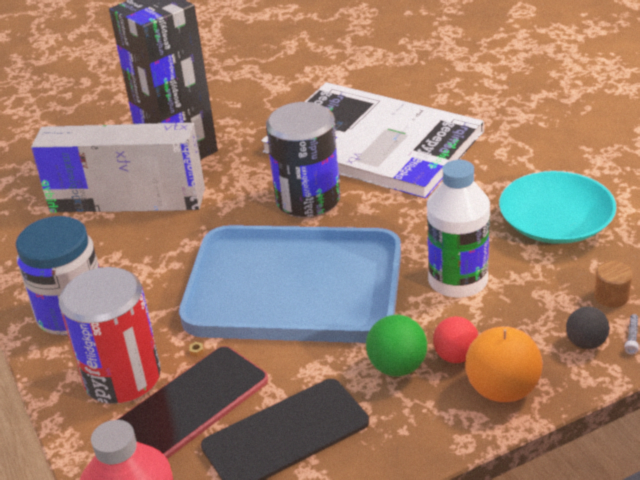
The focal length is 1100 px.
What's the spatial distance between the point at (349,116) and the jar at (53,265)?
0.46 meters

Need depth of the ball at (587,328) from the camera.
1.00 meters

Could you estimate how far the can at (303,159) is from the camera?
1.17 meters

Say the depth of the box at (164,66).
1.23 meters

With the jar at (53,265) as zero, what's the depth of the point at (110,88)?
0.44 meters

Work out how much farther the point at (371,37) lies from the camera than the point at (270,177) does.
0.25 meters

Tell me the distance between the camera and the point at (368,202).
1.23 meters

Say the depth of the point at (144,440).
0.97 meters

